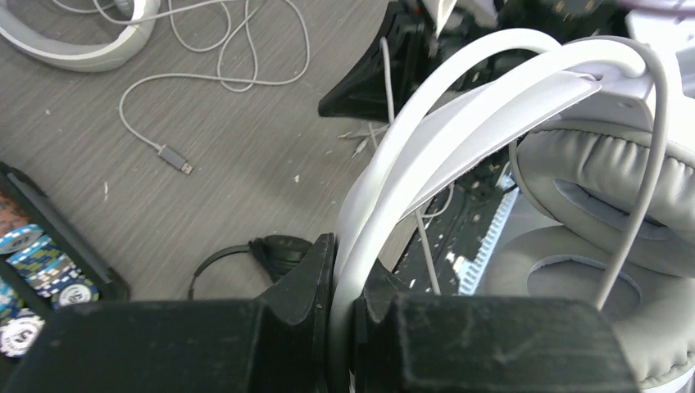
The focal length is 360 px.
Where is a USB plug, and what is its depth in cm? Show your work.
Pixel: (167, 155)
Endpoints: (160, 150), (191, 170)
Size in the image = √((191 − 160)² + (170 − 150)²) = 37 px
Physical size ≈ 4.6 cm
Depth = focal length × physical size / size in the image = 360 × 4.6 / 37 = 44.8 cm
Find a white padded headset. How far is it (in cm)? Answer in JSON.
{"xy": [75, 57], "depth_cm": 41.9}
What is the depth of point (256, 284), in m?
0.466
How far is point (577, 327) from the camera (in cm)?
3.2
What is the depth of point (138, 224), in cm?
44.1
